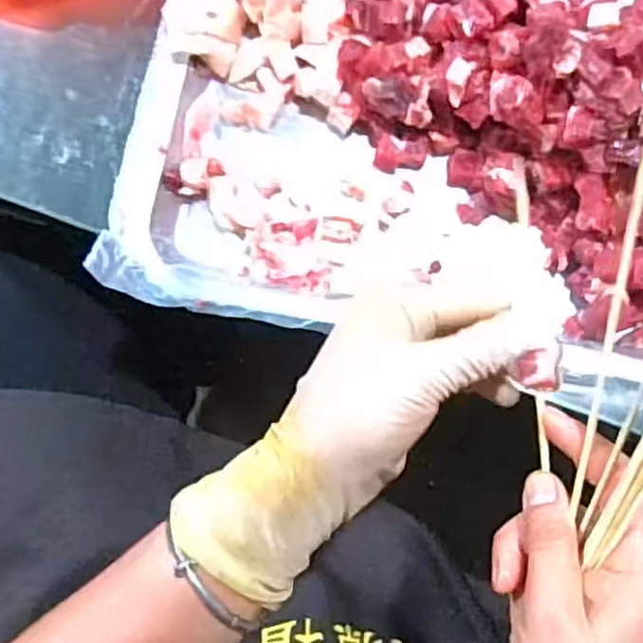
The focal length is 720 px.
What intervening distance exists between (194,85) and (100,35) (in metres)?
0.06

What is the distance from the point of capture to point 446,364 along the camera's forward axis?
0.888ft

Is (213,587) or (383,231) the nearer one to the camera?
(213,587)

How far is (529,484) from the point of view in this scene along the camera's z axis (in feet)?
0.93

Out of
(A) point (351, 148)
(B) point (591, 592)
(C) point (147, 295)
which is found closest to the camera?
(B) point (591, 592)

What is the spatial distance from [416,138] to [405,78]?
0.03 m

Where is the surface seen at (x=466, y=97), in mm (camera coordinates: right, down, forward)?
(74, -110, 361)

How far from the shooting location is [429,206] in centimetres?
38.5

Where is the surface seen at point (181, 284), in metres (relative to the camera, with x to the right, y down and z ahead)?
(-0.066, -0.017, 0.368)

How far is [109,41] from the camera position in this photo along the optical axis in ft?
1.37

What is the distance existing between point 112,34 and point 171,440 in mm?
228

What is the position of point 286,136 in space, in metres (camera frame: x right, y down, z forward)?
(-0.016, -0.099, 0.404)

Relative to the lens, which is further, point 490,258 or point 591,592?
point 490,258

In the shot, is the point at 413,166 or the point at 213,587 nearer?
the point at 213,587

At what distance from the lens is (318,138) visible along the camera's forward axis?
0.41 m

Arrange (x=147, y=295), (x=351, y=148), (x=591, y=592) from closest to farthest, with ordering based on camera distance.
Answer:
(x=591, y=592)
(x=147, y=295)
(x=351, y=148)

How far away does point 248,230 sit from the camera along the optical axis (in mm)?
375

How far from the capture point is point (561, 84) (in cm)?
33.0

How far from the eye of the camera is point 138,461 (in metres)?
0.44

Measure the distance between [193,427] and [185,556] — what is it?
0.565 feet

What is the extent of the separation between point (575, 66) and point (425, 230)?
0.350 feet

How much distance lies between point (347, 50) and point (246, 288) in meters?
0.13

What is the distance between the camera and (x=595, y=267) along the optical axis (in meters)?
0.35
